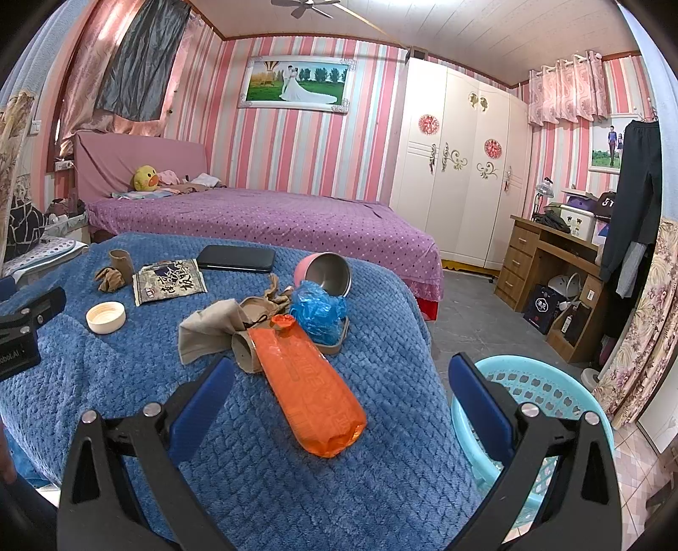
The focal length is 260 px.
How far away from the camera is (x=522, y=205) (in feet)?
7.627

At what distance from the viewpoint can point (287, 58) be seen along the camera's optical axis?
2.277 metres

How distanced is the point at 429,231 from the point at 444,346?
4.993ft

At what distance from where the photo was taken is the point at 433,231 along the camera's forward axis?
8.101 feet

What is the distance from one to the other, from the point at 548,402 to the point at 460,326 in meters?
1.260

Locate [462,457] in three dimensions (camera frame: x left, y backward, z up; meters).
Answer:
(-0.106, -0.166, -0.154)

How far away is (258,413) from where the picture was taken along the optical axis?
19.4 cm

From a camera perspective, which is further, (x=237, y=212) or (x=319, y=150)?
(x=319, y=150)

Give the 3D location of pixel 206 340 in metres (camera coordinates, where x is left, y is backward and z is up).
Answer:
(0.130, -0.228, -0.061)

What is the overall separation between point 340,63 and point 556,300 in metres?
3.239

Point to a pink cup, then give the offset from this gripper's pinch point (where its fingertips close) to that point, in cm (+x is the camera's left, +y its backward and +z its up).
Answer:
(324, 275), offset (2.6, -29.5, 4.1)

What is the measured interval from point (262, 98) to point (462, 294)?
3.015 meters

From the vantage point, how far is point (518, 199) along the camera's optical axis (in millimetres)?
2306

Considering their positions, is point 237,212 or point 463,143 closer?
point 237,212

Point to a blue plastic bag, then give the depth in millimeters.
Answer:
[318,311], 274 millimeters

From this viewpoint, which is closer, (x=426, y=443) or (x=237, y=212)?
(x=426, y=443)

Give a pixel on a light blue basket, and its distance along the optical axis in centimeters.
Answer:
(542, 381), 28.2 centimeters

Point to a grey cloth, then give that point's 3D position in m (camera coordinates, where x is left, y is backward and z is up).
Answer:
(212, 328), at (0.114, -0.211, -0.045)

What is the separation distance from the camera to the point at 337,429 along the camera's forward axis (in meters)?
0.178

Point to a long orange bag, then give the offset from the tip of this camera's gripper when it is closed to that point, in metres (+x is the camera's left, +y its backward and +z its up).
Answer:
[307,383], offset (0.028, -0.078, -0.052)

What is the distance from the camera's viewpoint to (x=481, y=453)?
160 mm

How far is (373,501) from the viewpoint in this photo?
0.130 metres
